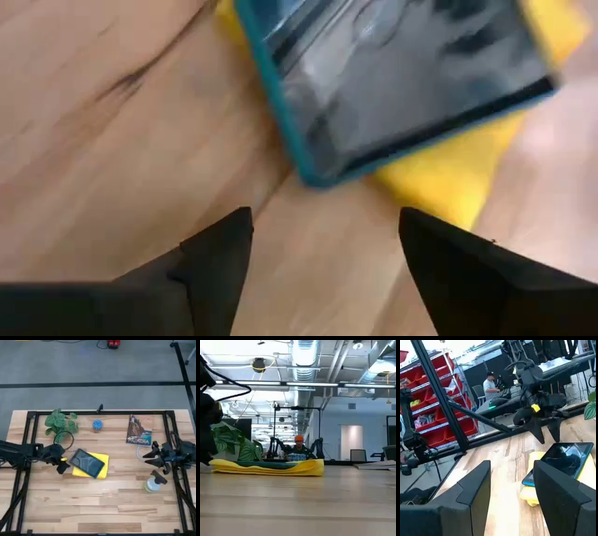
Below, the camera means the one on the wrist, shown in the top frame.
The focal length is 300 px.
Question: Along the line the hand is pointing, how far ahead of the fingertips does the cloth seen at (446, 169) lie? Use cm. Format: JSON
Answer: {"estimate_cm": 4.0}

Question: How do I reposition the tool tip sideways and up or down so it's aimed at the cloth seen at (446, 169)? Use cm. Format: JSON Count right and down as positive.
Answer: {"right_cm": 6.0, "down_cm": -0.6}

